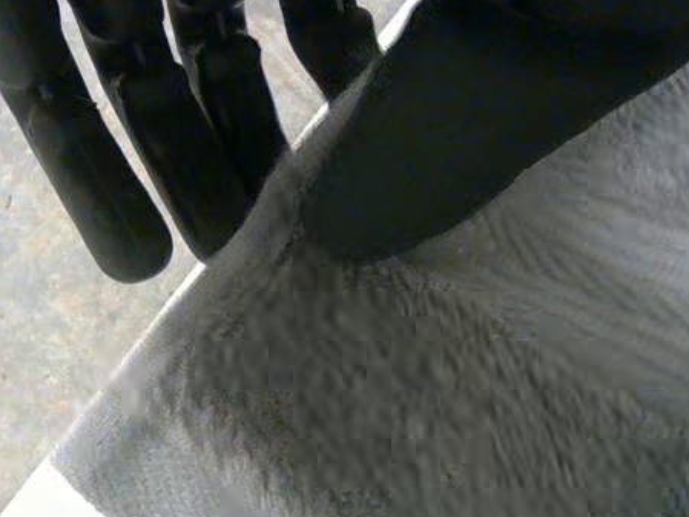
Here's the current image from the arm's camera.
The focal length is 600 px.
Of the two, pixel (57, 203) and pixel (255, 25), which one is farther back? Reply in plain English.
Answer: Pixel (255, 25), I'd say.
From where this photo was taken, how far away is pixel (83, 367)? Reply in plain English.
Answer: Roughly 0.491 metres from the viewpoint.
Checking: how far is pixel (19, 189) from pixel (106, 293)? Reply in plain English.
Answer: It comes to 0.109 metres.
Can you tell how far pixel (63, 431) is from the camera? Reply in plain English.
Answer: Looks like 0.486 metres.
